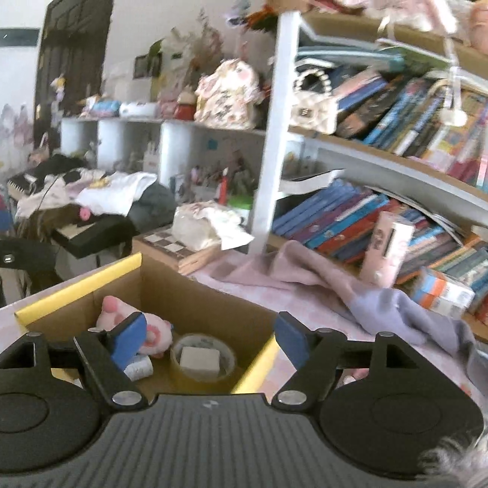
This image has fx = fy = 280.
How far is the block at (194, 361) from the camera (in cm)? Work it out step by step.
Physical span ≈ 5.1 cm
Edge pixels: (179, 360), (219, 363)
Span in the image = sqrt((219 - 179)^2 + (363 - 360)^2) = 40 px
Distance = focal length * physical span / span in the image = 280 * 5.1 / 40 = 35.7 cm
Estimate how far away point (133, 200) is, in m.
0.75
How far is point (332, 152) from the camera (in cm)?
75.3
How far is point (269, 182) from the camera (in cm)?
61.7
